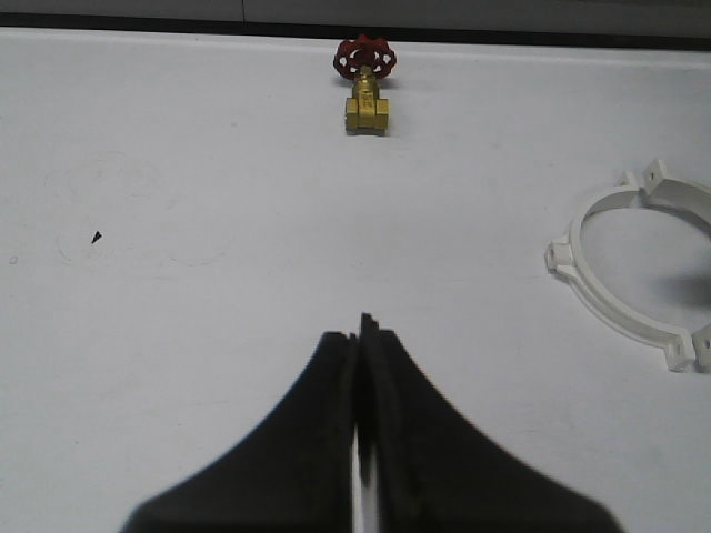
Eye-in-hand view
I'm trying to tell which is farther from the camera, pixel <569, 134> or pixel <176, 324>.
Pixel <569, 134>.
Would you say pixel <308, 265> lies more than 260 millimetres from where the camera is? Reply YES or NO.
YES
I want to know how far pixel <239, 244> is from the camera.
The camera is 376 millimetres from pixel <239, 244>.
